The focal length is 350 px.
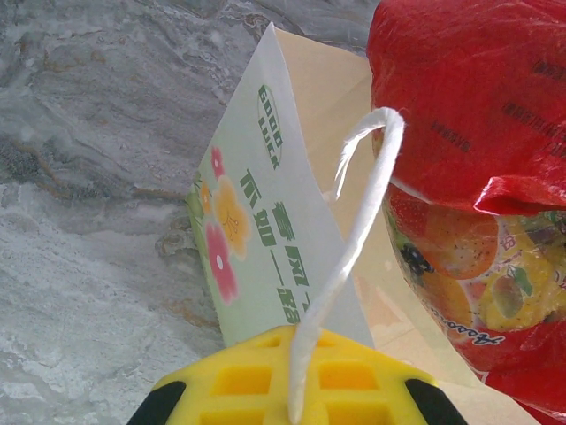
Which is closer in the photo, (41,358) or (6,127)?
(41,358)

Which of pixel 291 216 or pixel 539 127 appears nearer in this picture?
pixel 539 127

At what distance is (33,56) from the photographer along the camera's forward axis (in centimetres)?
34.0

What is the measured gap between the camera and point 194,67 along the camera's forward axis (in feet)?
1.342

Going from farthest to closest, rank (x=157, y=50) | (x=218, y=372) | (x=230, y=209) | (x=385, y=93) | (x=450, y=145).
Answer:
(x=157, y=50) > (x=230, y=209) > (x=385, y=93) > (x=450, y=145) > (x=218, y=372)

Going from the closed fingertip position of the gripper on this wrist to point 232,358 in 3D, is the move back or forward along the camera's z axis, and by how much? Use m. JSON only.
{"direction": "back", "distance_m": 0.021}

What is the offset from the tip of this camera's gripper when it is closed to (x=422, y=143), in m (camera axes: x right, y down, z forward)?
(0.042, -0.057, 0.019)

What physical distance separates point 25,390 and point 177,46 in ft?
1.223

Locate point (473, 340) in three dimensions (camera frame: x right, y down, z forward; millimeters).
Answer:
(77, 53, 142)

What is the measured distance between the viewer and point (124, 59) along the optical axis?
1.237ft

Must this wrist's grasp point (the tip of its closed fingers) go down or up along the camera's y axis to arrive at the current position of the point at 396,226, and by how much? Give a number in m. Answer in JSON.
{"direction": "up", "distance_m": 0.030}

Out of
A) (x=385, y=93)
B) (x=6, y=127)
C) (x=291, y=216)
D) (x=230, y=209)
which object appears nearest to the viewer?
(x=385, y=93)

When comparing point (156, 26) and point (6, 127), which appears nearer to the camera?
point (6, 127)

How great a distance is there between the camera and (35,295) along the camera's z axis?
0.974 feet

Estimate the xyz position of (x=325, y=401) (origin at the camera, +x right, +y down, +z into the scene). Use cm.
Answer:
(0.6, 3.1, 5.7)

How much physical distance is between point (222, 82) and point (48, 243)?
0.255m

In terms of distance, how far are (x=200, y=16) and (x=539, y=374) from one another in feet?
1.555

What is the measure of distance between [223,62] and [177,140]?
123 mm

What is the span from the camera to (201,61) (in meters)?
0.415

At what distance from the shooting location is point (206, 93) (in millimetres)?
408

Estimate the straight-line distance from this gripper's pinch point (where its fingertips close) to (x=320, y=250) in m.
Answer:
0.044

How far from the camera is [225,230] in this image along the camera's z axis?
250mm

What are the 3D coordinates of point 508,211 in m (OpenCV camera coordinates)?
(0.069, -0.001, 0.108)

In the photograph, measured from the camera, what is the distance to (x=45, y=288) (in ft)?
0.988

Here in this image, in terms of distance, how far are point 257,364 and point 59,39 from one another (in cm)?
42.1

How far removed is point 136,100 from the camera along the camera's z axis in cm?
37.2

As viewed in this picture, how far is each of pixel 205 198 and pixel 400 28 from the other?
8.16 inches
